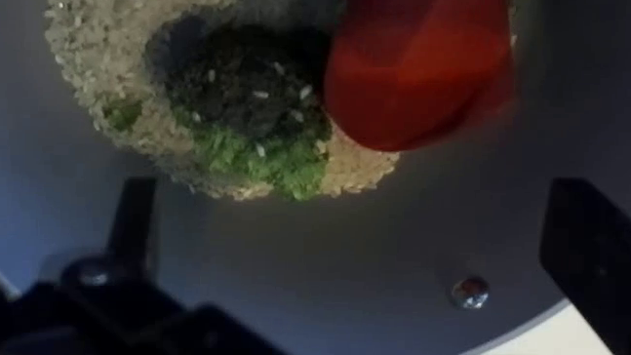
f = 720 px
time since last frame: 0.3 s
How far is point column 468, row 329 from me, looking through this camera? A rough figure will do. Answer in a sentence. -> Looking through the camera, point column 468, row 329 is about 10 inches away.
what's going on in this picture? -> a bright utensil is held over a pan with rice-like grains and a clump of something green, with dark gripper parts at the edges.
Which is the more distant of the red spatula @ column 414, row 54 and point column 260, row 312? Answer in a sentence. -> Of the red spatula @ column 414, row 54 and point column 260, row 312, the more remote from the camera is point column 260, row 312.
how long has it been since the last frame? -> it's been 0.3 s since the last frame.
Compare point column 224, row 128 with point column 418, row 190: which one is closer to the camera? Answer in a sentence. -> Of the two, point column 224, row 128 and point column 418, row 190, the one nearest the camera is point column 224, row 128.
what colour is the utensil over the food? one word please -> red
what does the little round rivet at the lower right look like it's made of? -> it looks like shiny metal.
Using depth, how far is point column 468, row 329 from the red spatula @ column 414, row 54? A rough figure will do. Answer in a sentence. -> distance from point column 468, row 329 to the red spatula @ column 414, row 54 is roughly 4 inches
